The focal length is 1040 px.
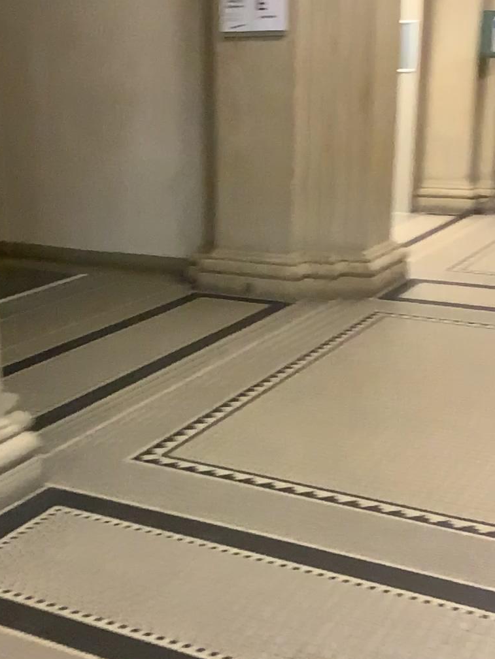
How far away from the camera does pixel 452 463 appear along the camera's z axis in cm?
394

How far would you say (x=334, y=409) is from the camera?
14.7ft

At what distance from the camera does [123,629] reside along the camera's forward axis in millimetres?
2787

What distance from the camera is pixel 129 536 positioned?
3.33 m

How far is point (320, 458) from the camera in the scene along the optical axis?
157 inches

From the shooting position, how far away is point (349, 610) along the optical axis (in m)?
2.92
